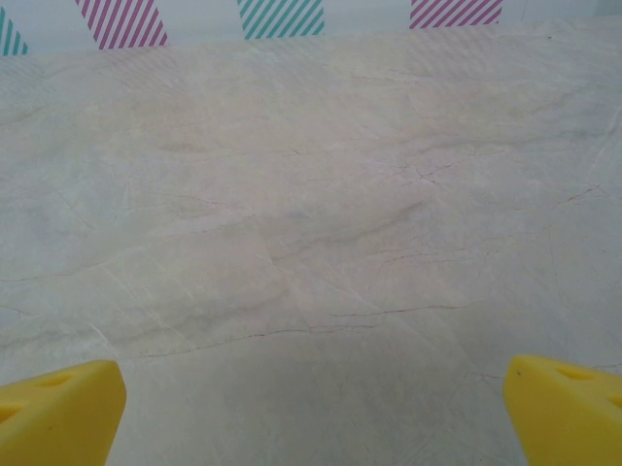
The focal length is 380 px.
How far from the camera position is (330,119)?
0.951ft

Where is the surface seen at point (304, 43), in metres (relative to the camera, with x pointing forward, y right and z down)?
(0.381, -0.002, -0.192)

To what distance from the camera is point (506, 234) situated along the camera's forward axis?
20.5 cm

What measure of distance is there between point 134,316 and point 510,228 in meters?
0.205

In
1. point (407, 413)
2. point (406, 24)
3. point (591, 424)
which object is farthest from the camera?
point (406, 24)

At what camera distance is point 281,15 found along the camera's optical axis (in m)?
0.394

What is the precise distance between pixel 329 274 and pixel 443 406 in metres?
0.080

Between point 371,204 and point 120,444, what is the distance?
0.173 m

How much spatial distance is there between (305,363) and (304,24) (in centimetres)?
36.0

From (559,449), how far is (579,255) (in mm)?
150

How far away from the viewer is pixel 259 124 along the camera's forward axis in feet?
0.969

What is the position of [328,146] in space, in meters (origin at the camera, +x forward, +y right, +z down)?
(0.270, 0.016, -0.062)

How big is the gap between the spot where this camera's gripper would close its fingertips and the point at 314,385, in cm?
7.7

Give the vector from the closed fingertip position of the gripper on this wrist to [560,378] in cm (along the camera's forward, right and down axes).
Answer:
(-1.7, 4.9, -0.6)

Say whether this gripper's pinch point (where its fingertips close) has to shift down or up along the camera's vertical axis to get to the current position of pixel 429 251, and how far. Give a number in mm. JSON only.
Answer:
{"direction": "up", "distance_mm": 26}

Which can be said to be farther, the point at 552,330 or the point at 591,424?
the point at 552,330

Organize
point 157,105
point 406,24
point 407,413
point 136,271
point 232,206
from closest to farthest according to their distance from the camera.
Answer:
1. point 407,413
2. point 136,271
3. point 232,206
4. point 157,105
5. point 406,24

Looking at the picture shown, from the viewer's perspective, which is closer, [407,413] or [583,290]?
[407,413]

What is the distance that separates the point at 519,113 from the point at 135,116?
303 mm

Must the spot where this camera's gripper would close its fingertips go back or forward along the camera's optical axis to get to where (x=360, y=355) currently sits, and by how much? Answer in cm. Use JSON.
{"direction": "forward", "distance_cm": 7.7}

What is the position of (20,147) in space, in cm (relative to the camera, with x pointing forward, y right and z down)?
(31.0, -23.4, -7.2)

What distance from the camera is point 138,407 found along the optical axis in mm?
165

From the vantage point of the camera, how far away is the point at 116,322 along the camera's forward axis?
19.3 cm

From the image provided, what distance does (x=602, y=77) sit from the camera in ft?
0.956

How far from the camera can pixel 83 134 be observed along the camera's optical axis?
1.026ft

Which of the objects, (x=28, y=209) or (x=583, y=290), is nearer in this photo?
(x=583, y=290)

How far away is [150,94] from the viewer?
0.344m
